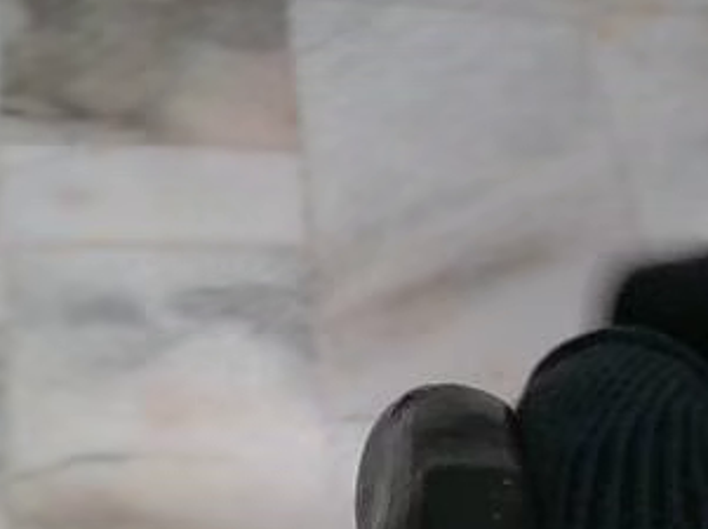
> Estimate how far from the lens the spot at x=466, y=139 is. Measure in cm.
96.6
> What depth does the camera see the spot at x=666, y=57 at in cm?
101.3
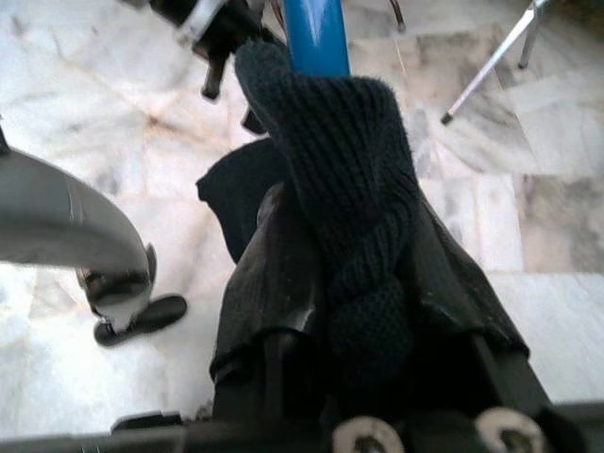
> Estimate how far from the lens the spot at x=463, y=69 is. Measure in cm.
126.3
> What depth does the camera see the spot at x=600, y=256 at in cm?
98.5
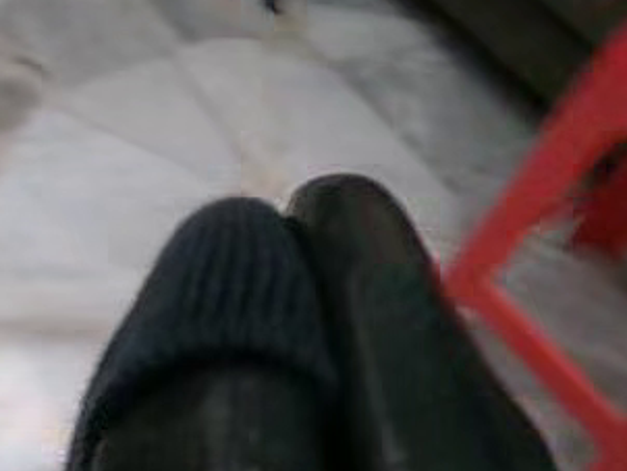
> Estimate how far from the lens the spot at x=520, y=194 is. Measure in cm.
89.8
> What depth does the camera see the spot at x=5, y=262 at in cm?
96.7
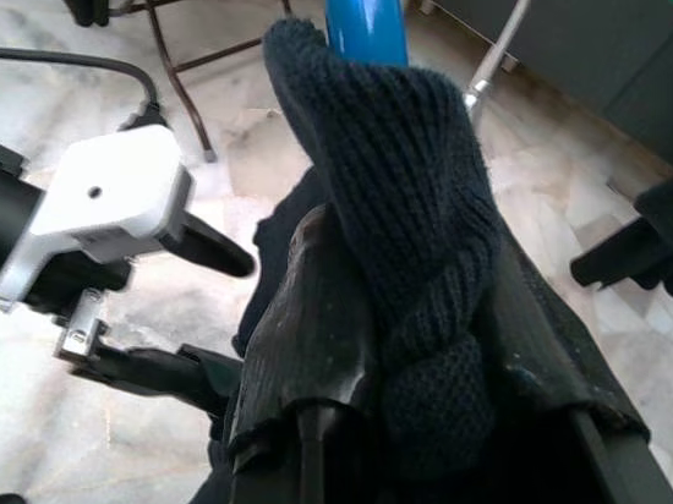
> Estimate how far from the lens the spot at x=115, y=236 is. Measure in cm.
18.9
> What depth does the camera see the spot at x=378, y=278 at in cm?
6.1
